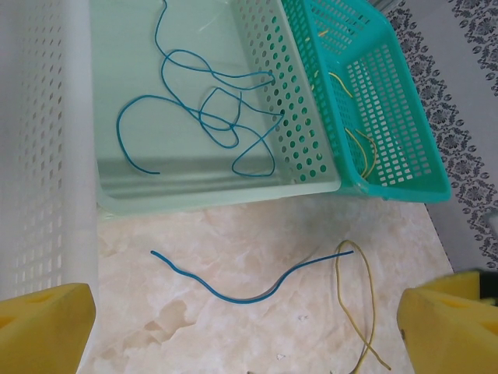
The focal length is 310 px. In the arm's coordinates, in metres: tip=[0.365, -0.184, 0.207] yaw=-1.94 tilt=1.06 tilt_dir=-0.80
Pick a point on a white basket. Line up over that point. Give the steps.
White basket: at (241, 35)
Where the gripper would land: (96, 322)
Gap right in the image ~ 0.110 m
Gap up in the image ~ 0.384 m
Image right, in the arm's axes = (cos(yaw), sin(yaw)) = (cos(-1.94), sin(-1.94)) = (-0.361, -0.933)
Image up, in the arm's axes = (-sin(yaw), cos(yaw)) = (0.933, -0.361)
Move = gap right * image right + gap up * image up = 0.110 * (-0.361, -0.933) + 0.384 * (0.933, -0.361) = (0.319, -0.241) m
Target = tip + move = (0.365, -0.184) + (0.319, -0.241) = (0.684, -0.425) m
Distance to move = sqrt(0.319**2 + (-0.241)**2) = 0.400 m
Already lined up (within 0.02 m)? 0.400 >= 0.02, so no
